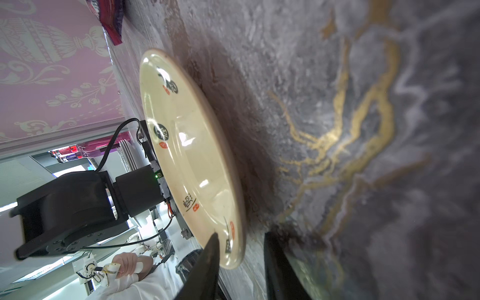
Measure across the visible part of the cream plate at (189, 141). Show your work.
Actual size ≈ 12.6 cm
Opposite edges: (152, 49), (238, 265)
Size in the image = √((238 − 152)² + (265 − 49)²) = 232 px
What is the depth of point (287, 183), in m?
0.073
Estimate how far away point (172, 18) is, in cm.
10.4
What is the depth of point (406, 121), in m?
0.038
